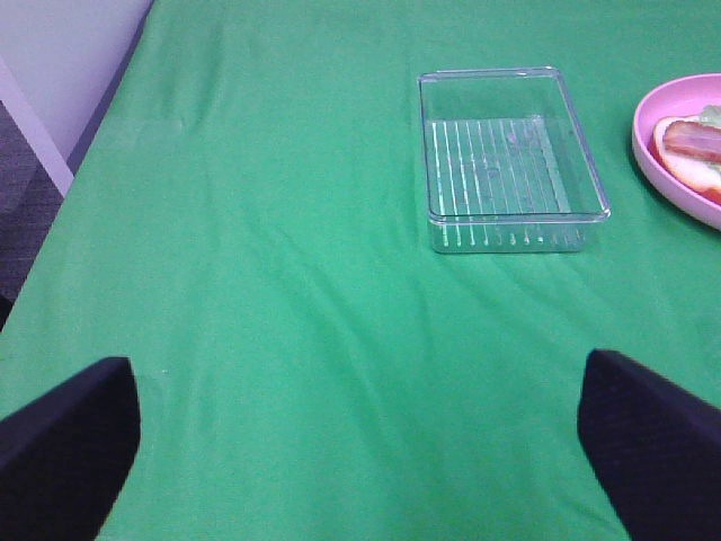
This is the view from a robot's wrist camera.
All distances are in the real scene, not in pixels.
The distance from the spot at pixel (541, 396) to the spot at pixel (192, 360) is 0.244 meters.
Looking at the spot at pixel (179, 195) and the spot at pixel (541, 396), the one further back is the spot at pixel (179, 195).
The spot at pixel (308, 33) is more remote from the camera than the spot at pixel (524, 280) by 0.250 meters.
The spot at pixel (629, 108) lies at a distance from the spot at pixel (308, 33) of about 0.375 meters.
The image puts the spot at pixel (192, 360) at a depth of 0.402 meters.
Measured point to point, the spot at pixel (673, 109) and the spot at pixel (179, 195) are 0.474 meters apart.
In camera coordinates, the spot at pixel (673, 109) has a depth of 0.539 meters.
